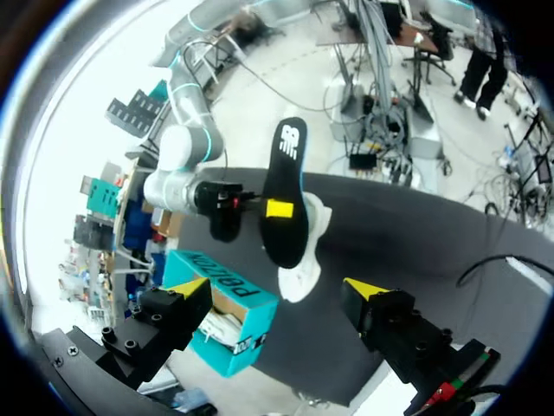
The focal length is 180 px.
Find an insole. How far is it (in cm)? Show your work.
Pixel: (286, 195)
Endpoints: (262, 192), (301, 192)
Span in the image = 301 - 262 = 39 px
Real span ≈ 6.6 cm
Depth = focal length · real span / span in the image = 180 · 6.6 / 39 = 30.5 cm
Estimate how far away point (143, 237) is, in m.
2.104
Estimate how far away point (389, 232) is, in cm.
41.8
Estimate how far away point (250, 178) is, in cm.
68.1
